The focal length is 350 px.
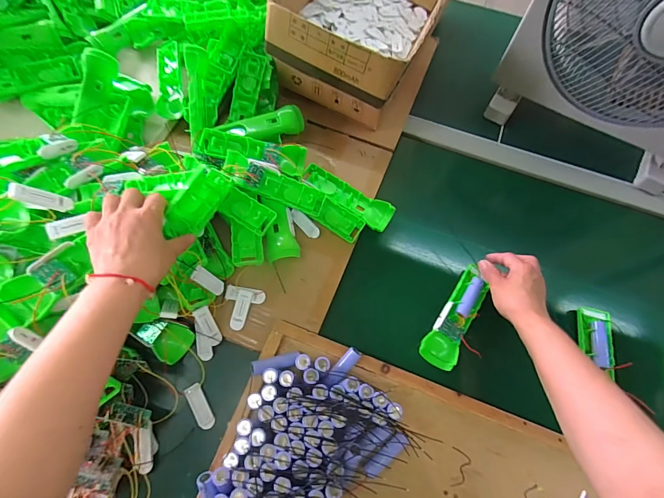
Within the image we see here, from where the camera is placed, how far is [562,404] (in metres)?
0.36

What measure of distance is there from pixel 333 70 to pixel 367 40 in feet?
0.42

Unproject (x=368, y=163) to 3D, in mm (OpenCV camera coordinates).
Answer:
(65, -153, 625)

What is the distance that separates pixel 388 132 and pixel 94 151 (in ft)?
1.56

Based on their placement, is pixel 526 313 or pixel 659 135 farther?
pixel 659 135

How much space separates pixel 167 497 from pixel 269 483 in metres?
0.16

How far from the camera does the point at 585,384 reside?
34.6 centimetres

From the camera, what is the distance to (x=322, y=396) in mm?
413

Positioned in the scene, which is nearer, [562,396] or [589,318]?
[562,396]

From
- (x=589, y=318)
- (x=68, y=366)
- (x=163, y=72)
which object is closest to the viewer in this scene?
(x=68, y=366)

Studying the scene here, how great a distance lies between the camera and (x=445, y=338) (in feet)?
1.64

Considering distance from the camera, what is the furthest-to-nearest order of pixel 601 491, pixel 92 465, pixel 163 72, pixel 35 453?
1. pixel 163 72
2. pixel 92 465
3. pixel 601 491
4. pixel 35 453

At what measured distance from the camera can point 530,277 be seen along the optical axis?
457 mm

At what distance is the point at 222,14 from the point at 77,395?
601mm

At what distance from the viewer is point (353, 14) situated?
647 mm

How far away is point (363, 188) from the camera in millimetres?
604

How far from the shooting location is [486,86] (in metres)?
0.76

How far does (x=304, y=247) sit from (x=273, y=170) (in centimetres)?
12.7

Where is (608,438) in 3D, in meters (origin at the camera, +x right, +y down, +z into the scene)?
(0.241, 0.165, 0.309)

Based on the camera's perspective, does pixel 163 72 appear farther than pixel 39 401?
Yes

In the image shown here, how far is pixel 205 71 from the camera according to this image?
0.58 metres

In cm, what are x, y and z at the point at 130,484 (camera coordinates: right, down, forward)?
(-24.6, 28.7, 42.4)

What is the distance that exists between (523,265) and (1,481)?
0.54 m
